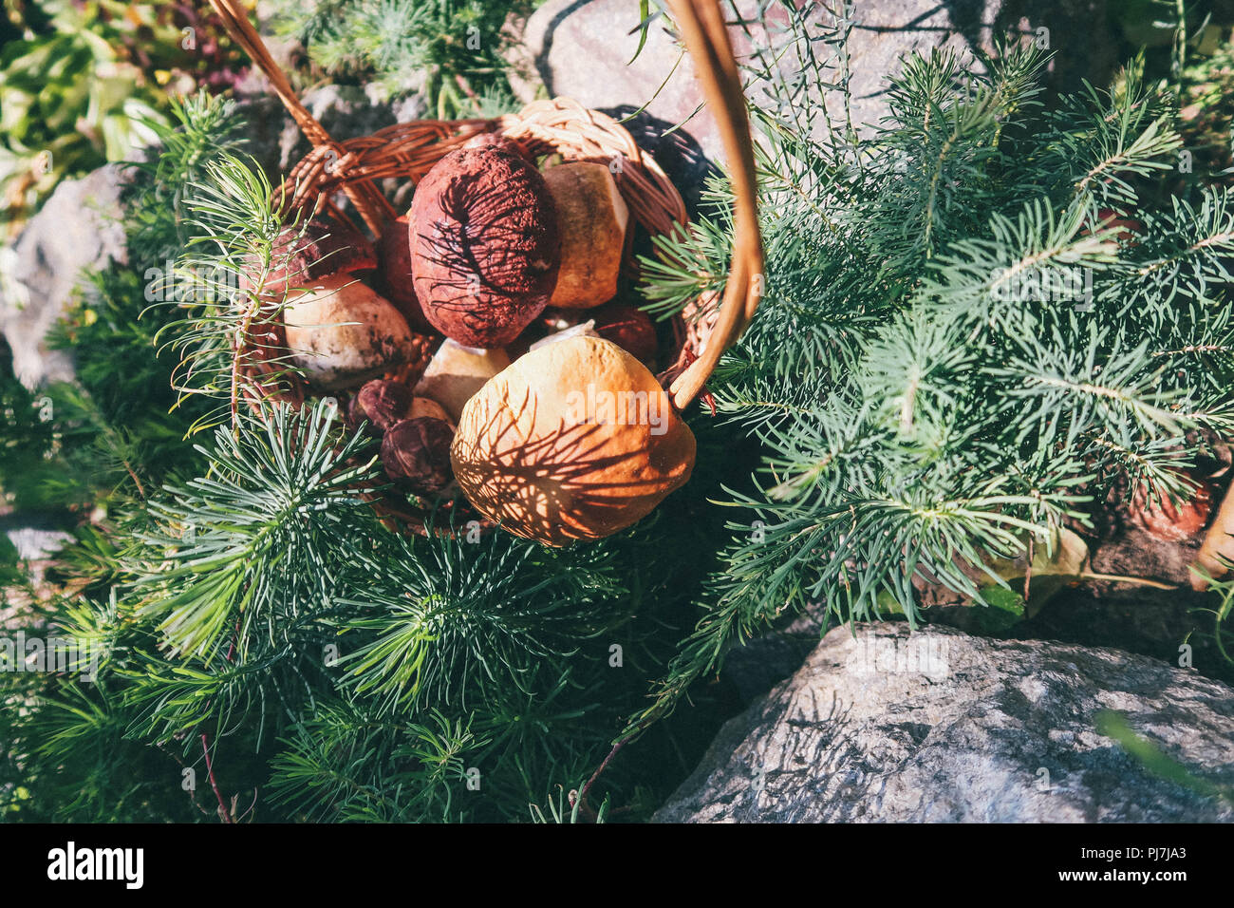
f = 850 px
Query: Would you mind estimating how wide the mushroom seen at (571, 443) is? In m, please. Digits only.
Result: 0.09
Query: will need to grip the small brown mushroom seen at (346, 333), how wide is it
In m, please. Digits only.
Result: 0.07
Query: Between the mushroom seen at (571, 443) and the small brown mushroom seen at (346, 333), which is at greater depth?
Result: small brown mushroom
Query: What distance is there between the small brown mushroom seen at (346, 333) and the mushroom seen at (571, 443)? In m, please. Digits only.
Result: 0.13
